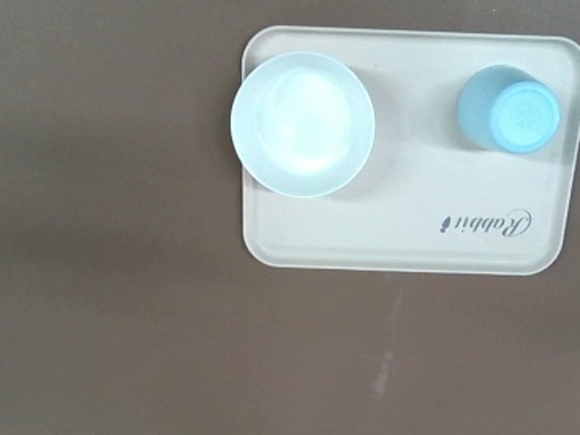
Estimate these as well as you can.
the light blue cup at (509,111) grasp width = 6.3 cm.
